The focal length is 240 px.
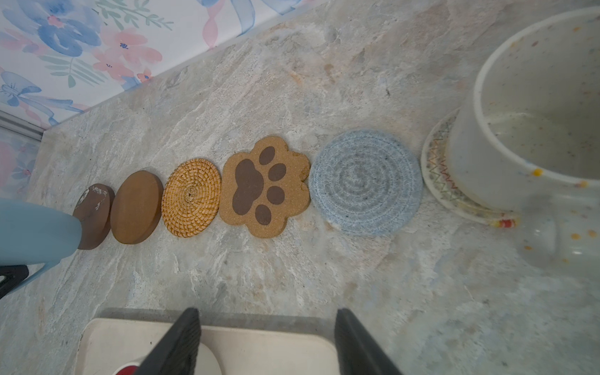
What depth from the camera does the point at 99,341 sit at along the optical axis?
1.006 ft

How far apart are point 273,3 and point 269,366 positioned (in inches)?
17.83

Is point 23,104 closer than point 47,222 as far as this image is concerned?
No

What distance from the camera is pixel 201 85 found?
0.380 metres

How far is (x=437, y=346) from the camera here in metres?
0.209

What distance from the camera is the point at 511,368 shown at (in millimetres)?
195

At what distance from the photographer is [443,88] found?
0.260 meters

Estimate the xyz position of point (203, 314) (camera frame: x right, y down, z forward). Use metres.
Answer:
(-0.115, 0.142, 0.274)

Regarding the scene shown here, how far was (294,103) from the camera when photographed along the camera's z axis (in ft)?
1.021

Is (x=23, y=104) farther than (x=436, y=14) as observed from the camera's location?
Yes

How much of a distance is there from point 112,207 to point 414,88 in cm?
45.5

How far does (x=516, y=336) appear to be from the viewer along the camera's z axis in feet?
0.652

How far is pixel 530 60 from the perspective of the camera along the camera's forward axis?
170mm

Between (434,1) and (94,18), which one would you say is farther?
(94,18)

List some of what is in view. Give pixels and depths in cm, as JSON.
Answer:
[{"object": "light blue mug", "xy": [21, 230], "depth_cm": 26.8}]

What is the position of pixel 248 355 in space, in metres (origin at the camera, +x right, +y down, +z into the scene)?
(-0.055, 0.162, 0.244)

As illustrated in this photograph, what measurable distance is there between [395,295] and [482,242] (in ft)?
0.261

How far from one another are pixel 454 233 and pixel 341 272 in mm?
101
